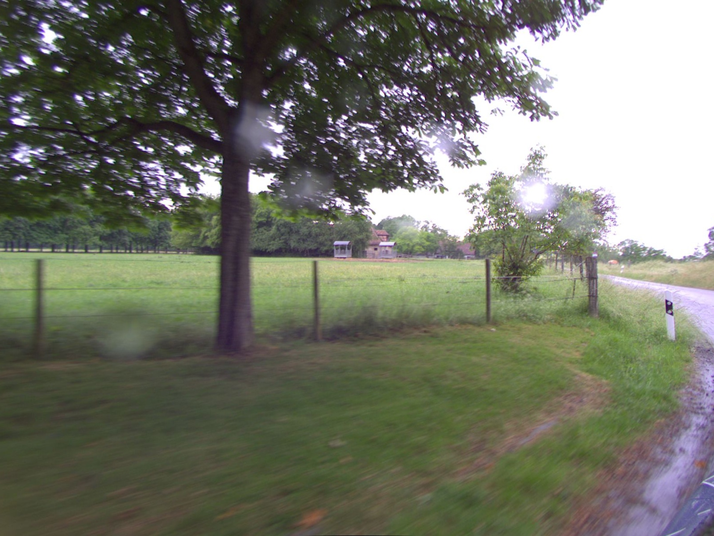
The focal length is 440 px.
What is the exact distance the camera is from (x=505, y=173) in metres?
15.2

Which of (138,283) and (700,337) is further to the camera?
(138,283)

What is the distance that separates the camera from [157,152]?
8.51 m

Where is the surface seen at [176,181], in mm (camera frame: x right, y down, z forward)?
(-3630, -1681, 8964)

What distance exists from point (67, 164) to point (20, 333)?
140 inches

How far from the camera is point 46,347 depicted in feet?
21.9

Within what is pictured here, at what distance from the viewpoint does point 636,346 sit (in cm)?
773

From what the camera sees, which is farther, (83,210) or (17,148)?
(83,210)

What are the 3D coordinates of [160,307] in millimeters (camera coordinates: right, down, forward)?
(-4556, 877, 10332)

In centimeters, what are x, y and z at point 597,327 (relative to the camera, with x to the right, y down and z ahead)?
(475, 113, 870)

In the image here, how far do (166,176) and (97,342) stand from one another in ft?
12.7

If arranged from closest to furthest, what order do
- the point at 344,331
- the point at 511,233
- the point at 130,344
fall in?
1. the point at 130,344
2. the point at 344,331
3. the point at 511,233

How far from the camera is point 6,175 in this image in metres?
7.98

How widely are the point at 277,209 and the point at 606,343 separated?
24.0ft

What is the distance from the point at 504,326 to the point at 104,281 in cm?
1556

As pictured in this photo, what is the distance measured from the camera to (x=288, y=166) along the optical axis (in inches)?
339

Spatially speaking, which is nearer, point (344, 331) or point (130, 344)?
point (130, 344)

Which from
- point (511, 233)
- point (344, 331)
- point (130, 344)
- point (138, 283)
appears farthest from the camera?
point (138, 283)

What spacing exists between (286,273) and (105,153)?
14518 mm

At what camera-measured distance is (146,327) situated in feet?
26.1

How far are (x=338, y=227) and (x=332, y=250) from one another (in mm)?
4873

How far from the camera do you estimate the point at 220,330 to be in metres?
6.58

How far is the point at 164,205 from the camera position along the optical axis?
924cm
